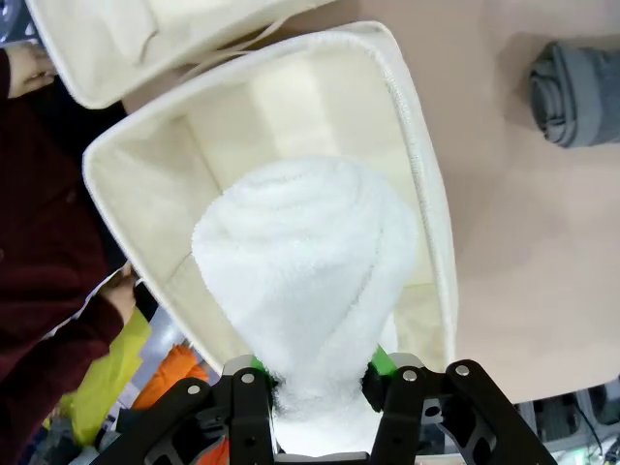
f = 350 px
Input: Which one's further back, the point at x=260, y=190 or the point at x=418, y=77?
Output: the point at x=418, y=77
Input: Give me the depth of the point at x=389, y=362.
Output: 11.7 cm
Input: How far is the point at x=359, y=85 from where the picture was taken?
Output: 26.8 cm
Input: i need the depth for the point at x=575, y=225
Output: 28.8 cm
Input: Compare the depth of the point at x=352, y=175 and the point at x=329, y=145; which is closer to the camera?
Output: the point at x=352, y=175
